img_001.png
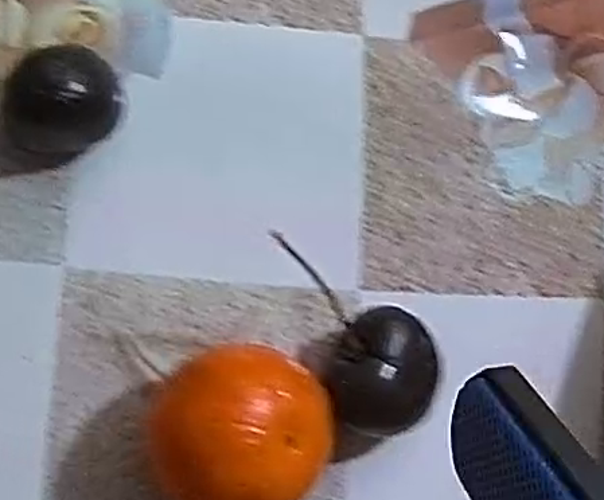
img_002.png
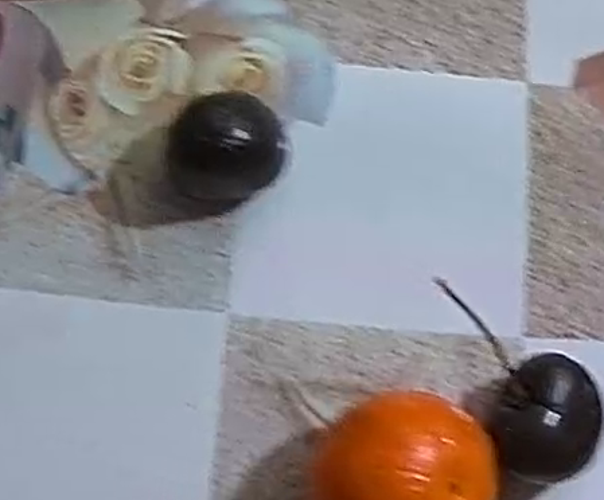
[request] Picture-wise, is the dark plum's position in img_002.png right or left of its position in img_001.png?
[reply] right
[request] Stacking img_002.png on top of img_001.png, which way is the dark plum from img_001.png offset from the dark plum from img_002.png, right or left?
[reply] left
